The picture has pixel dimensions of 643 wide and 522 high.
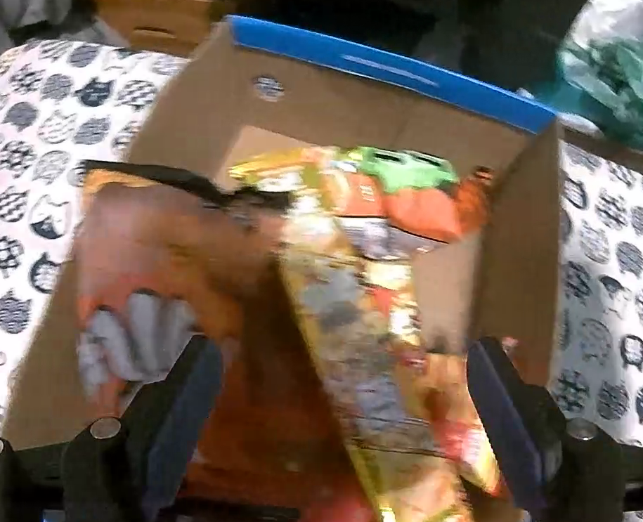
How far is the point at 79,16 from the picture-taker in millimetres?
638

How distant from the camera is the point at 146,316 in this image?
0.445ft

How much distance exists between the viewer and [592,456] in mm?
63

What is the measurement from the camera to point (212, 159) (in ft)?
1.005

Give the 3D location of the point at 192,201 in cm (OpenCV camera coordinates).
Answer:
(-5.2, -2.3, 16.9)

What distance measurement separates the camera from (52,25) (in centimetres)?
56.3

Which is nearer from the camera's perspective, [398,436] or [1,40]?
[398,436]

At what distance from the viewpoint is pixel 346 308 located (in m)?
0.200

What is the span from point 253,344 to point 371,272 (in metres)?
0.110

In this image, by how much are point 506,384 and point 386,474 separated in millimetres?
100

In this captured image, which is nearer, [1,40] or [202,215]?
[202,215]

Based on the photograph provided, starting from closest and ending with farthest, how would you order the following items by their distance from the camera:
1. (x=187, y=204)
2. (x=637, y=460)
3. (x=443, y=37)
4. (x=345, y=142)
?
(x=637, y=460), (x=187, y=204), (x=345, y=142), (x=443, y=37)

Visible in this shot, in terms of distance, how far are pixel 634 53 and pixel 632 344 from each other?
1.144 ft

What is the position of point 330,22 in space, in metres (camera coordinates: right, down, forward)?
(0.011, -0.366, 0.593)

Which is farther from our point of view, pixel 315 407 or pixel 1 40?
pixel 1 40

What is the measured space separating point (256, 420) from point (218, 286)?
0.058 metres

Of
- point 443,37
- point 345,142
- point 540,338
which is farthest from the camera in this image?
point 443,37

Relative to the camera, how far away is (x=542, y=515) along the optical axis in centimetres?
6.3

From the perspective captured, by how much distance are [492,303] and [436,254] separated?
63 millimetres

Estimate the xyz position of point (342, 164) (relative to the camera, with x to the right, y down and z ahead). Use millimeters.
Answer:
(12, -55, 241)

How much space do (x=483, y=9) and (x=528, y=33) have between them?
2.52 inches

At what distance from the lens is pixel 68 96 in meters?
0.352

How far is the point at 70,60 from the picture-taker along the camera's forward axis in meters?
0.362
